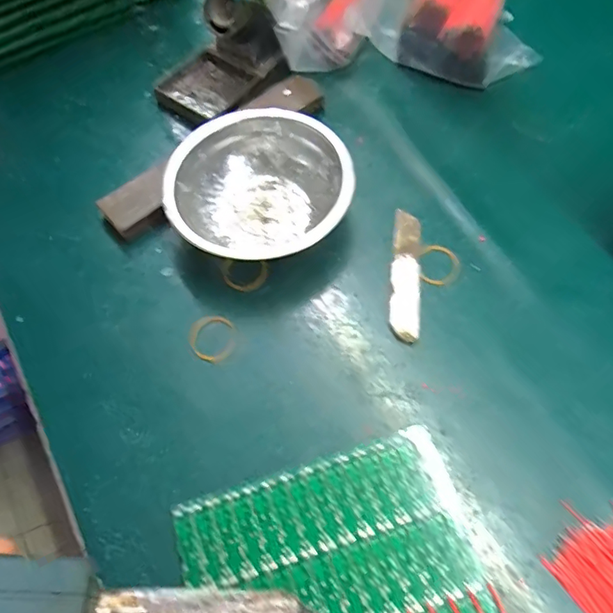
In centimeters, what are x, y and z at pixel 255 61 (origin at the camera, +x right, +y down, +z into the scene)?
(-4.4, -21.0, 42.7)

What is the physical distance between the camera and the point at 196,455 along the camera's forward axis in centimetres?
30.4

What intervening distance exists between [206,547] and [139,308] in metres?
0.17

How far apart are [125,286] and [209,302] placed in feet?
0.21

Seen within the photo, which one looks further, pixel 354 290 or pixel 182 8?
pixel 182 8

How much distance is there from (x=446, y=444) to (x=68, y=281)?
289 millimetres

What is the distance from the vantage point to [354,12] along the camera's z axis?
16.39 inches

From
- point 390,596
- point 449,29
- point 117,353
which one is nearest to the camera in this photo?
point 390,596

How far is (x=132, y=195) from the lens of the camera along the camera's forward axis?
363 mm

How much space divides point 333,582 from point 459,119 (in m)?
0.35

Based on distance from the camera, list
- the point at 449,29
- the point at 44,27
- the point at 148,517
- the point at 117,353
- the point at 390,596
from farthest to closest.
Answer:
the point at 44,27, the point at 449,29, the point at 117,353, the point at 148,517, the point at 390,596

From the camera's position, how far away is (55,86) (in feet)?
1.55

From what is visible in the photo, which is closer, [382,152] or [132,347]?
[132,347]

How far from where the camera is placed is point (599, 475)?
0.935 ft

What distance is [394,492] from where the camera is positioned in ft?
0.90

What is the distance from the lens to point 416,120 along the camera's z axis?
0.41 metres

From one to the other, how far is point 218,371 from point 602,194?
299 millimetres

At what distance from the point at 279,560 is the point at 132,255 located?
9.07 inches

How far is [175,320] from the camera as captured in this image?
34.1cm

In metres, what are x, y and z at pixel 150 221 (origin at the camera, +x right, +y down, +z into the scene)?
(-0.115, -0.063, 0.366)

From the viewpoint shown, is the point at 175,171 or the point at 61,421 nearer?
the point at 61,421

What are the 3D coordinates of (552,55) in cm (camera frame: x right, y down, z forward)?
(21.2, -21.6, 42.9)

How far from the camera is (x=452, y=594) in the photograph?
0.827 ft
